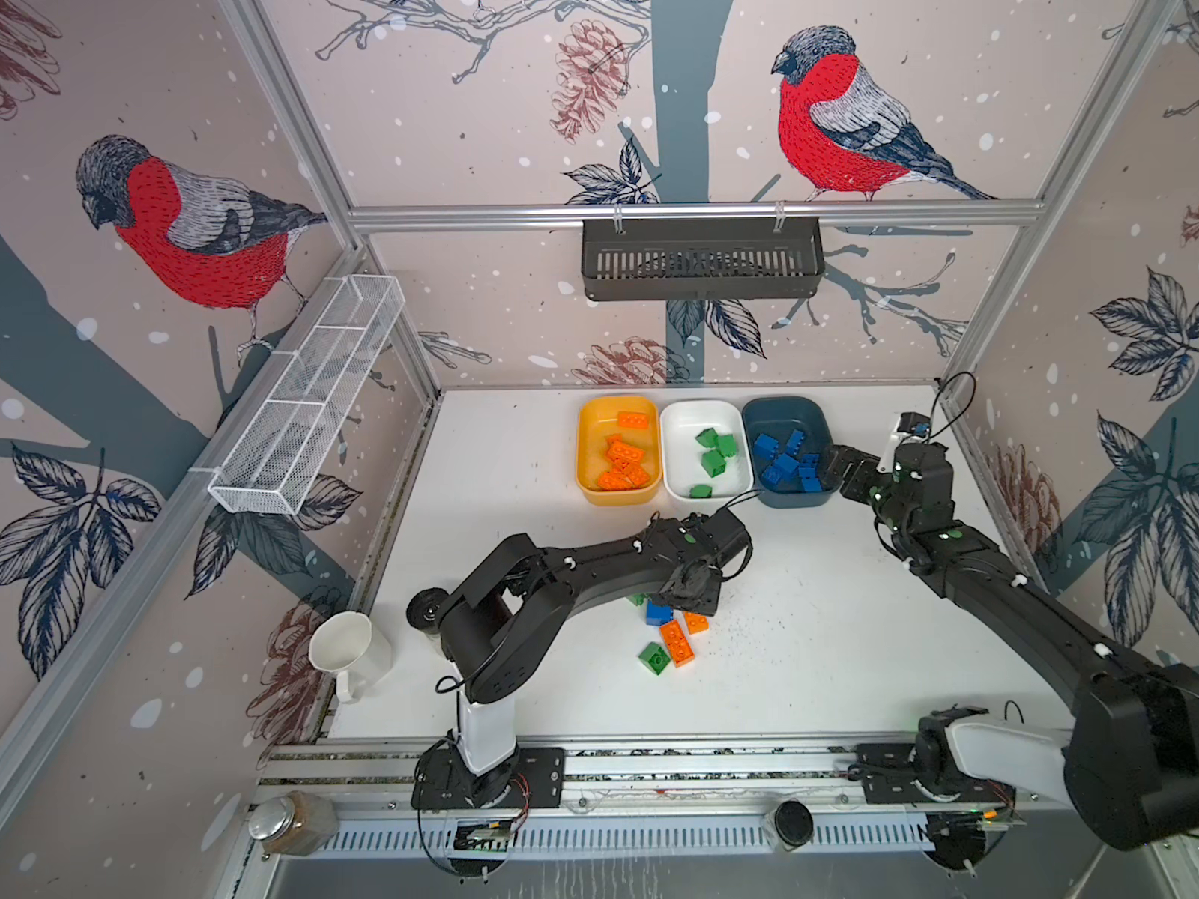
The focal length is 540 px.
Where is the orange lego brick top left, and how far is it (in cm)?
(615, 479), 105.5 cm
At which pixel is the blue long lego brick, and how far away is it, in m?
(796, 439), 1.099 m
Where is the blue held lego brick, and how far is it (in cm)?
(785, 476), 105.4 cm
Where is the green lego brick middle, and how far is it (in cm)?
(728, 443), 108.7 cm
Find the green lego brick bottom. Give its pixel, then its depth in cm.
(653, 652), 83.9 cm
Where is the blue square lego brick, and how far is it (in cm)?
(766, 446), 108.8 cm
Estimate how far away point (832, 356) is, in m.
1.231
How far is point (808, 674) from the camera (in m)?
0.842
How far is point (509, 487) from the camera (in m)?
1.071
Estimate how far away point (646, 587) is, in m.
0.604
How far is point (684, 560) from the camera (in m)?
0.628
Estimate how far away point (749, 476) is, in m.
0.994
